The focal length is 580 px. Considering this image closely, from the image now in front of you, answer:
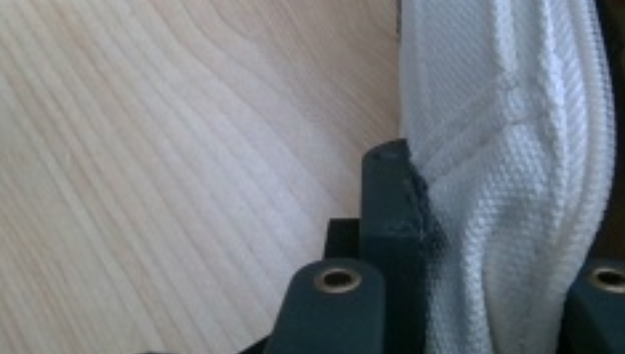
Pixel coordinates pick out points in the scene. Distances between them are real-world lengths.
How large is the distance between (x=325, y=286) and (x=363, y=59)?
15.8 cm

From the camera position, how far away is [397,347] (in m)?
0.078

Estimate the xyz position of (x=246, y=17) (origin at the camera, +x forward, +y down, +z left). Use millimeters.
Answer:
(222, -60, 24)

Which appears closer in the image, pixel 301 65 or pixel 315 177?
pixel 315 177

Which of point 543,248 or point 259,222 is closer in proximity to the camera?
point 543,248

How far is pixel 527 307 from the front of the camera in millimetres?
70

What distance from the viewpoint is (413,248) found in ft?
0.250

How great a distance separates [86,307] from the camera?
0.554 feet

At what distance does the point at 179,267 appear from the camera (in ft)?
0.577

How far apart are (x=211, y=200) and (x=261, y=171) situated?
0.019 meters

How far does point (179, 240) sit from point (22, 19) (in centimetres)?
10.0

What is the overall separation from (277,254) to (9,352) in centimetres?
7.3

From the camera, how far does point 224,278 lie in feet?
0.576

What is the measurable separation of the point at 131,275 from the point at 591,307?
0.455 ft

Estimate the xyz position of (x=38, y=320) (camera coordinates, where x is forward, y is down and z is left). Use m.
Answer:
(0.166, 0.038, 0.072)

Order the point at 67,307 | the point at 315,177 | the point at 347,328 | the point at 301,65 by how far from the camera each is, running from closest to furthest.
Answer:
the point at 347,328 → the point at 67,307 → the point at 315,177 → the point at 301,65

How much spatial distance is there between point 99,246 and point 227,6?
3.95 inches

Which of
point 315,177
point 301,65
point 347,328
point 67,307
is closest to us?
point 347,328

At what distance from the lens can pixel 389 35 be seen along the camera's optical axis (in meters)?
0.225

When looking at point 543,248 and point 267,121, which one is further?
point 267,121

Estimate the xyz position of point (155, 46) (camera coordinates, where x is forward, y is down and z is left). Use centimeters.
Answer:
(21.2, -4.6, 5.4)

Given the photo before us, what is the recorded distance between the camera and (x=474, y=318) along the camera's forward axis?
2.89 inches

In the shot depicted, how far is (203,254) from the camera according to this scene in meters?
0.178
